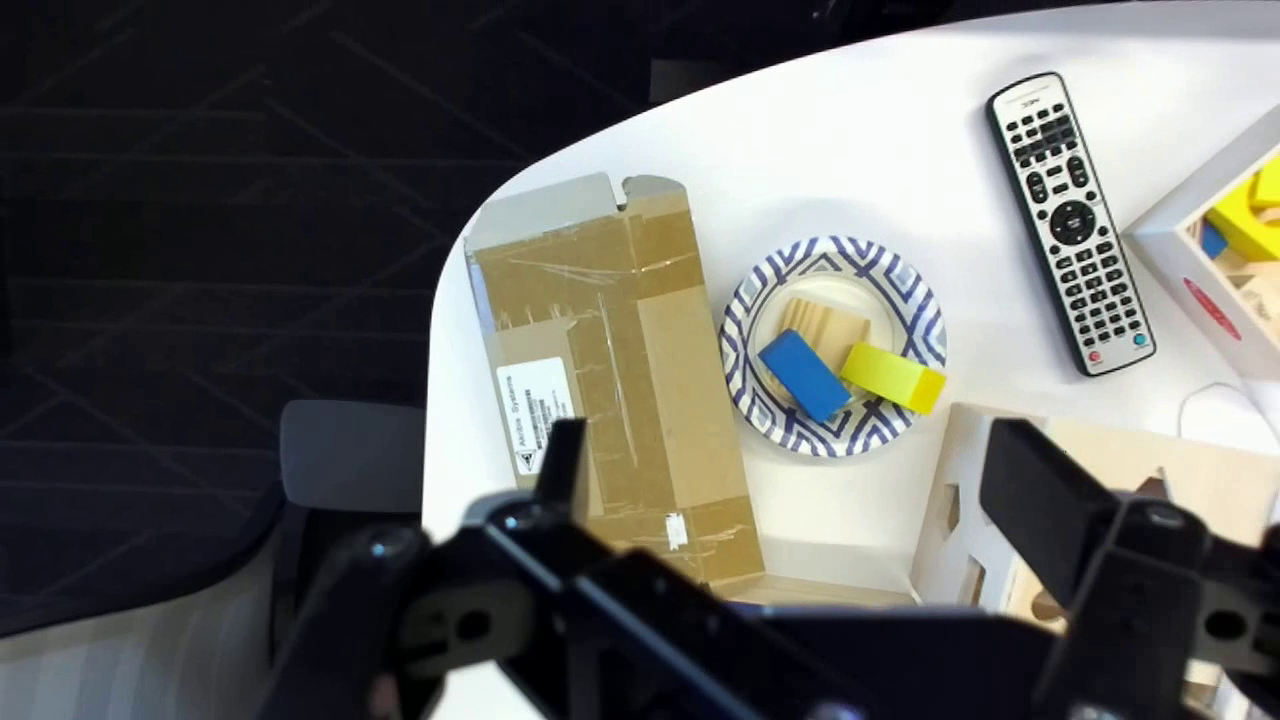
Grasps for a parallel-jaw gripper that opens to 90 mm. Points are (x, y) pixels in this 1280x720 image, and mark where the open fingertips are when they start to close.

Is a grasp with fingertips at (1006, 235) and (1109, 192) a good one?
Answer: Yes

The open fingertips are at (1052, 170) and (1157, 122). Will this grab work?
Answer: No

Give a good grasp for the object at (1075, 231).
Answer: [[1006, 253], [1116, 190]]

